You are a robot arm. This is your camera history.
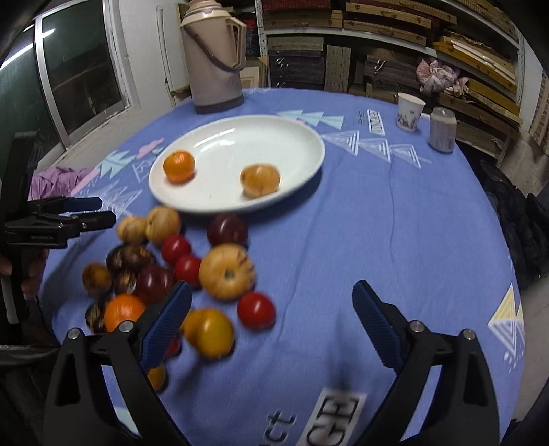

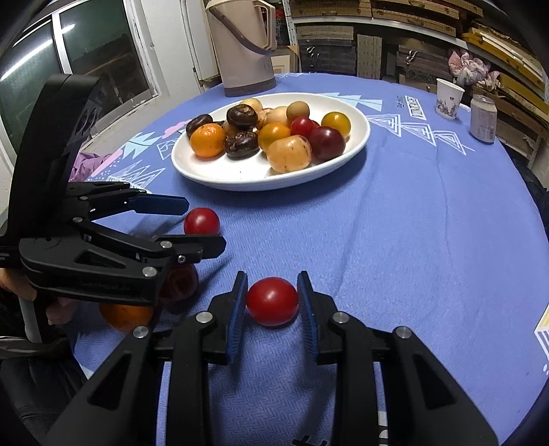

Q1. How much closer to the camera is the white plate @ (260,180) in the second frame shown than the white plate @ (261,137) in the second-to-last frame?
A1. 18.6 centimeters

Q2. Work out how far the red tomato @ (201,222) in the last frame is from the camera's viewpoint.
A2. 16.1 centimeters

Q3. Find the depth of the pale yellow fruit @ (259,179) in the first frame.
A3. 21.9 centimeters

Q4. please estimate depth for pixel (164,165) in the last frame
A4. 29.2 centimeters

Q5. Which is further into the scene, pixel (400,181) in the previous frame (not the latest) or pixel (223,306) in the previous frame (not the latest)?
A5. pixel (400,181) in the previous frame (not the latest)

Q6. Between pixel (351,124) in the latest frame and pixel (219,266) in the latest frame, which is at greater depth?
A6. pixel (351,124) in the latest frame

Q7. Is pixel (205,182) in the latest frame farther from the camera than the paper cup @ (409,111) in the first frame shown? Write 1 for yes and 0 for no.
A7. 0

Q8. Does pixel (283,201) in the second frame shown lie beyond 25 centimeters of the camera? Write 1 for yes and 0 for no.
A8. 0

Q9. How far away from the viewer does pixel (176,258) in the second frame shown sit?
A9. 11.4 centimeters

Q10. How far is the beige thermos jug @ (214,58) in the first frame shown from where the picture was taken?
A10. 39.4 centimeters

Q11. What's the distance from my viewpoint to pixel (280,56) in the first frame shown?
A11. 110.4 centimeters

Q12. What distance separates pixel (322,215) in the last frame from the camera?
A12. 17.8 centimeters

